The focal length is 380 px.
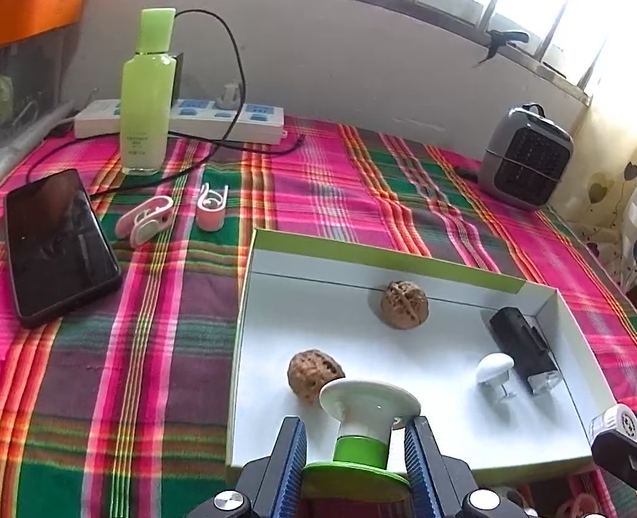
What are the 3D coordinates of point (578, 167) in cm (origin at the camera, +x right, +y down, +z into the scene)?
(53.8, -22.4, 65.3)

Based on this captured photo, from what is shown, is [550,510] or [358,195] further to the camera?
[358,195]

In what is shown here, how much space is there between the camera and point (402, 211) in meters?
0.35

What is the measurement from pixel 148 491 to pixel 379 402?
111 mm

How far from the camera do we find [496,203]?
0.47m

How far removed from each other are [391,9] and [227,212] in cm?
45.8

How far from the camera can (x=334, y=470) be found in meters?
0.09

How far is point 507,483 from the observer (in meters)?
0.15

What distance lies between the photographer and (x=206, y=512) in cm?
6.7

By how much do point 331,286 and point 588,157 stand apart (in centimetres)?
71.2

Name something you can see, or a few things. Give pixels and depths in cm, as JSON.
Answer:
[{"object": "phone", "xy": [56, 243], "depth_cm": 21.9}, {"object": "open green-rimmed white box", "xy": [533, 470], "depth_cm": 14.5}]

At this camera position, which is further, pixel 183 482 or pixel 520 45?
pixel 520 45

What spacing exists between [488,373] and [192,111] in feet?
1.31

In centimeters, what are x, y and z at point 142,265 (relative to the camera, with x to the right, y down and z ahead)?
(-11.8, 0.0, 23.5)

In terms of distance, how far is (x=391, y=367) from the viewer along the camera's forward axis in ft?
0.69

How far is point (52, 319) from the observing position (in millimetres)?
185

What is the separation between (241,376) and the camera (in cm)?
18.5
